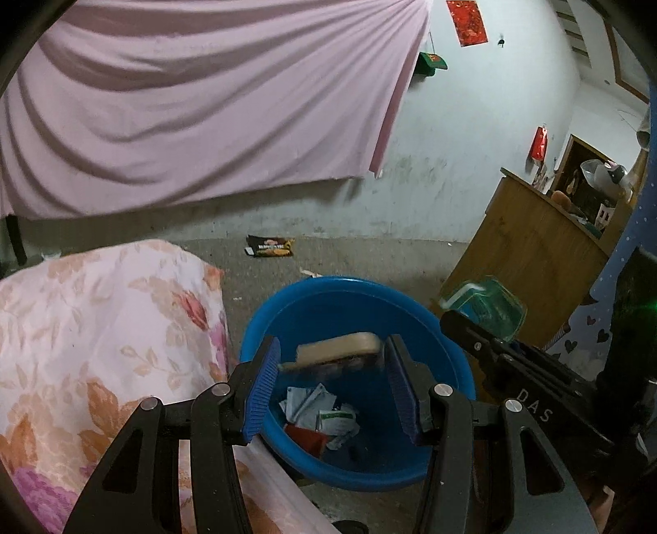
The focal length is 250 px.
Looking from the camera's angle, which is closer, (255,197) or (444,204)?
(255,197)

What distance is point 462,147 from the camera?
1.31m

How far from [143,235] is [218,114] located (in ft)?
1.96

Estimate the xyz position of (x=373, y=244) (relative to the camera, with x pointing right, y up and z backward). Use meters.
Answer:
(0.253, 0.189, -1.446)

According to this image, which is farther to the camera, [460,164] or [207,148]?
[460,164]

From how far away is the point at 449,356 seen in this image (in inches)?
11.28

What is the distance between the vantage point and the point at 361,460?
0.36 meters

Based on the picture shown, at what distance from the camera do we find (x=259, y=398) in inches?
3.26

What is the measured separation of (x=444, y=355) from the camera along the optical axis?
11.51 inches

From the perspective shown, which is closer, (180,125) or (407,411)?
(407,411)

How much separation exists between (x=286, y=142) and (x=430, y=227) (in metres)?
1.24

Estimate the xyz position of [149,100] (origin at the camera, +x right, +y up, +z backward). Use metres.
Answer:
(-0.594, 0.585, -0.512)

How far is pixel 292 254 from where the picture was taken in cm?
114.0

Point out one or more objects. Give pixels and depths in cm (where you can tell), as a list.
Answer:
- black snack packet (271, 247): 112.8 cm
- wooden cabinet (530, 255): 50.0 cm
- floral quilt (103, 337)
- pink sheet (197, 103): 61.1 cm
- blue plastic basin (448, 345)

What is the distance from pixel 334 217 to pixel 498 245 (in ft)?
2.82

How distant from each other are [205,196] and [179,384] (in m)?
0.87

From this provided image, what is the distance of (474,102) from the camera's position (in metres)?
1.09

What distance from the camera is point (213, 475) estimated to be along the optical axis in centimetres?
4.1
